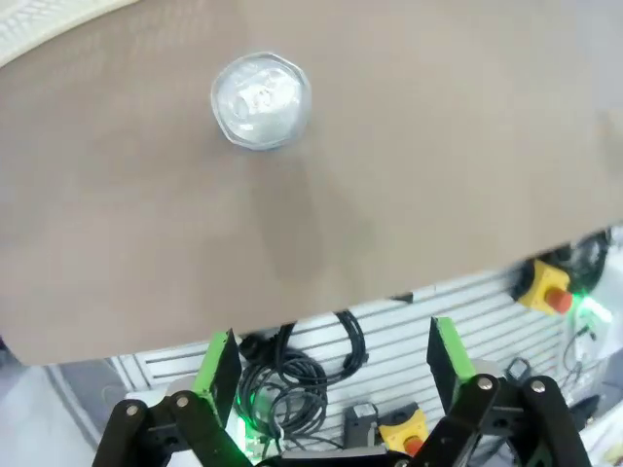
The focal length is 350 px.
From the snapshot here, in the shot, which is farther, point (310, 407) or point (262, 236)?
point (310, 407)

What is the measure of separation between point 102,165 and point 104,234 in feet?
0.219

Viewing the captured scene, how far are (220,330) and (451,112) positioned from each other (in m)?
0.319

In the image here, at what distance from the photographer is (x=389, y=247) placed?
1.129 ft

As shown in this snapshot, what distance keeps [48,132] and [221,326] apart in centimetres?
26.7

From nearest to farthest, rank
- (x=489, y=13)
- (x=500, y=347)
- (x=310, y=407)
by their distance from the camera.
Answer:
1. (x=489, y=13)
2. (x=310, y=407)
3. (x=500, y=347)

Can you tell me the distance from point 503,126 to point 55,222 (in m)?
0.478

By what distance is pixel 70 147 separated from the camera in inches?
10.85

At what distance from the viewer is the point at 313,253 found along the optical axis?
0.335 metres

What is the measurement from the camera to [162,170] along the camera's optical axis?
0.971ft

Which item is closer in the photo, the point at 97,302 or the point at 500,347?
the point at 97,302

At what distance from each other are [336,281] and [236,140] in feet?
0.540

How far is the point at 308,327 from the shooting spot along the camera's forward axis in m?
0.508

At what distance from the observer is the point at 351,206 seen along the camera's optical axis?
1.078 ft

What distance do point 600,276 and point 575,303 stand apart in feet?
0.245

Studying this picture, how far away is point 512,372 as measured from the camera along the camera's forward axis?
0.576 meters

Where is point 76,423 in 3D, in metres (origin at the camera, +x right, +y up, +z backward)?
(-1.177, -0.920, -1.303)

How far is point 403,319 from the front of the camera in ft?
1.732

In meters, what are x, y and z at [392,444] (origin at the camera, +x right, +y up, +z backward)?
(0.137, -0.351, -0.524)

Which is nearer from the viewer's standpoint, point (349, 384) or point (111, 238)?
point (111, 238)

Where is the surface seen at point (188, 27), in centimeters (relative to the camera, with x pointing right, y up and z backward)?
(-11.2, 19.1, -26.5)

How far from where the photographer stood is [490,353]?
574mm

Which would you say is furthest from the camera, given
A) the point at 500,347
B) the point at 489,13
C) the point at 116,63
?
the point at 500,347
